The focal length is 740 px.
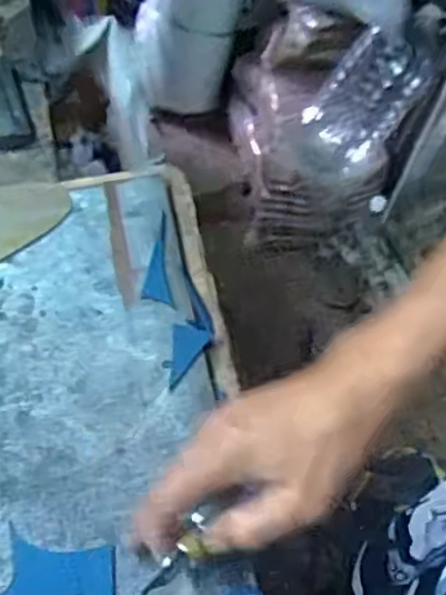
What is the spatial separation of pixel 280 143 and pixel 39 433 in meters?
1.505

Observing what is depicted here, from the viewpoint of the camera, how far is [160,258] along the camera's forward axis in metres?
0.597

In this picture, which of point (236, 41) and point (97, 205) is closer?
point (97, 205)

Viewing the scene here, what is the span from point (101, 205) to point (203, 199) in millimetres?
1518

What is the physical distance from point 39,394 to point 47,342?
0.151 feet

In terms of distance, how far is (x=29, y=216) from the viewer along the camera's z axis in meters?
0.626

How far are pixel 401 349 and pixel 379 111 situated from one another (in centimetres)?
155.7

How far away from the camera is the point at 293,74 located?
2.112 m

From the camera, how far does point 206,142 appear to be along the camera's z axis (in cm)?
228.1

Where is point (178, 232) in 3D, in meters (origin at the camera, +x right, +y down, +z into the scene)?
(-0.038, -0.052, 0.627)

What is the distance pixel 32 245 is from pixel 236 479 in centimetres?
31.7

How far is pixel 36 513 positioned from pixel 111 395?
100 millimetres

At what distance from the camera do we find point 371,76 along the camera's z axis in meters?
1.811

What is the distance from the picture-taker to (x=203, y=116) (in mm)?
2341

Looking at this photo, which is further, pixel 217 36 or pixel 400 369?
pixel 217 36

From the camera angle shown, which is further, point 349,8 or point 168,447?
point 349,8

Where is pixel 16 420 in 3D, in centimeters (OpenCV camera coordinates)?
(-14.3, 8.4, 49.5)

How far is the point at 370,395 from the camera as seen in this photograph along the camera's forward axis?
36.8 centimetres

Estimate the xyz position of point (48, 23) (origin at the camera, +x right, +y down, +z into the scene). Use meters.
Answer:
(-0.253, -0.387, 1.103)

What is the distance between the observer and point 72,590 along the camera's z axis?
16.20 inches

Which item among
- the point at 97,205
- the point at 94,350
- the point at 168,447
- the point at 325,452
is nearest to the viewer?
the point at 325,452

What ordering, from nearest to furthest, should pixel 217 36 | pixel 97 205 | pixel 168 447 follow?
1. pixel 168 447
2. pixel 97 205
3. pixel 217 36

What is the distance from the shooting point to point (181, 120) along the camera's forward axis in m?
2.301
